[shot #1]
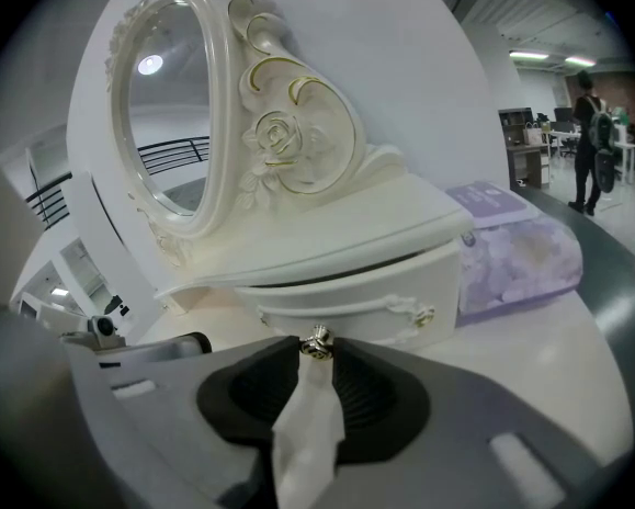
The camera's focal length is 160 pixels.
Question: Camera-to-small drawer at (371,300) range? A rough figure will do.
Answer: 4 inches

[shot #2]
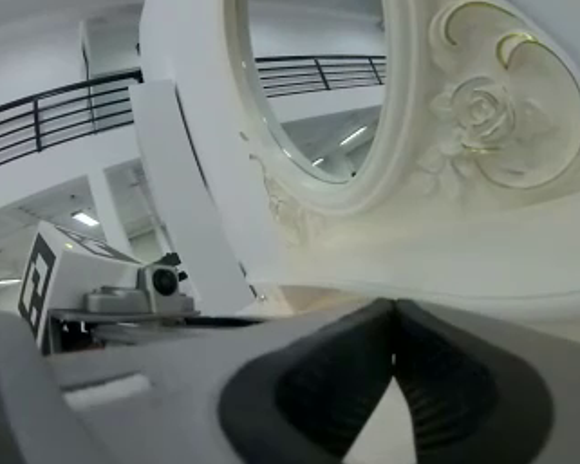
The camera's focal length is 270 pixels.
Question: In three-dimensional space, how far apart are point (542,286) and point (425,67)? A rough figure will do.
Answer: 9 inches

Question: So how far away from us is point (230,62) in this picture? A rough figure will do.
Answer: 23 inches

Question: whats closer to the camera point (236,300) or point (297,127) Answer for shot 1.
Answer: Point (297,127)

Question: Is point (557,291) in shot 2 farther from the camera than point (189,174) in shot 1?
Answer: No

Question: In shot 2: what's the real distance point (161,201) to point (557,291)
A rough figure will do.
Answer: 60 inches

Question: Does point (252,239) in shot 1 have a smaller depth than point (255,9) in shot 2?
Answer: Yes

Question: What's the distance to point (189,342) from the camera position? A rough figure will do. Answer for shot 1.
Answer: 3 inches

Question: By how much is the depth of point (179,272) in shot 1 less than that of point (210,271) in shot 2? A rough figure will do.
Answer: 39 inches

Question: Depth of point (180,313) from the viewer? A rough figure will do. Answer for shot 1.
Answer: 15 inches

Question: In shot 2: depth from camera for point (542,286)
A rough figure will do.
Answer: 4 inches

